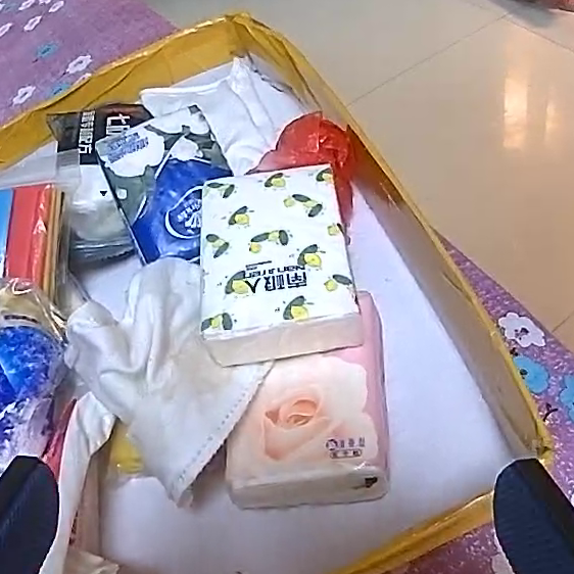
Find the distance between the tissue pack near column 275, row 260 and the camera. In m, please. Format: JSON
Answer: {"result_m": 0.218}
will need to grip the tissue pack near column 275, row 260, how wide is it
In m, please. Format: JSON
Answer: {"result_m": 0.051}
